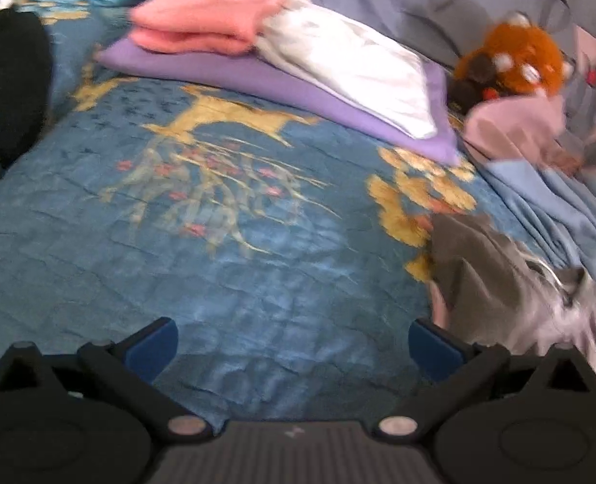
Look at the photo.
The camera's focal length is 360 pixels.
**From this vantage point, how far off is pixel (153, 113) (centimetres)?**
27.2 centimetres

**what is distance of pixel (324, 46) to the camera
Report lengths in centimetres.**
31.9 centimetres

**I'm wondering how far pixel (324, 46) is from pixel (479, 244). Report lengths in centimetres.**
23.7 centimetres

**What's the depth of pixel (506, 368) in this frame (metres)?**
0.080 metres

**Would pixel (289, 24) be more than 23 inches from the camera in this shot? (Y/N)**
N

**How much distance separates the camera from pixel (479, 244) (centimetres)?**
23.8 centimetres

